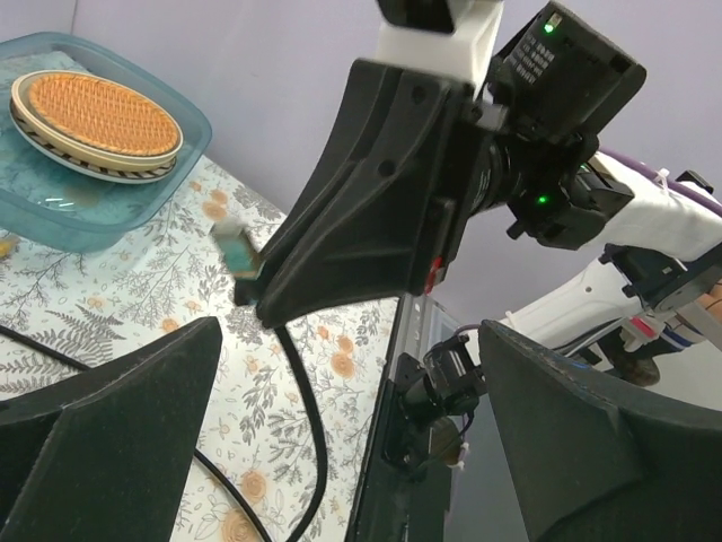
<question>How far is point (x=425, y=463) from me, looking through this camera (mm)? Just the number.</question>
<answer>577</answer>
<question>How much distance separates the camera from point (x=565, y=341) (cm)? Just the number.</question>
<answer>51.8</answer>
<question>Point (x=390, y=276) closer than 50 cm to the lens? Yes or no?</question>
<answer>Yes.</answer>
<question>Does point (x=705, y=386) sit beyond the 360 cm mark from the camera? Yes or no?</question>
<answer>No.</answer>
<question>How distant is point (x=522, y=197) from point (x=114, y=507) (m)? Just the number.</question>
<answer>0.270</answer>
